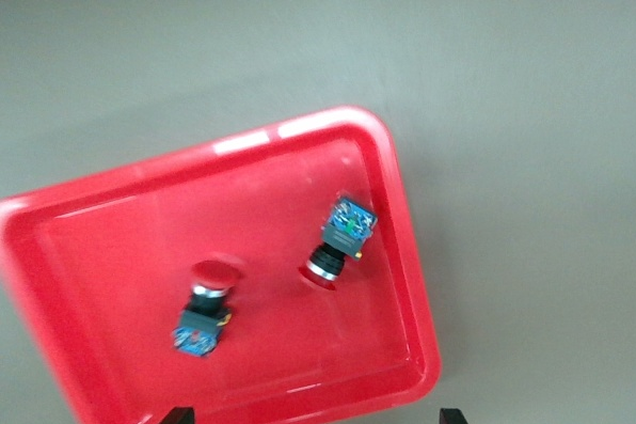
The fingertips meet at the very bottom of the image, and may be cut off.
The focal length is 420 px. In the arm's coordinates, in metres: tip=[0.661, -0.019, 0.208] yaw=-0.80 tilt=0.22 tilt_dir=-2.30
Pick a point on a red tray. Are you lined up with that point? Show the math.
Red tray: at (100, 250)
Going straight down, the gripper lands at: (328, 269)
Offset right in the image: about -0.200 m
Offset up in the image: about 0.013 m
Image right, in the arm's axes = (cos(yaw), sin(yaw)) = (cos(-0.80), sin(-0.80)) = (0.697, -0.717)
Image up, in the arm's axes = (-sin(yaw), cos(yaw)) = (0.717, 0.697)
Move = offset right * image right + offset up * image up = -0.200 * (0.697, -0.717) + 0.013 * (0.717, 0.697) = (-0.130, 0.152) m
New position = tip + move = (0.661, -0.019) + (-0.130, 0.152) = (0.531, 0.133) m
Length of the move = sqrt((-0.130)^2 + 0.152^2) = 0.200 m
Lined up (within 0.02 m)? 0.200 >= 0.02, so no
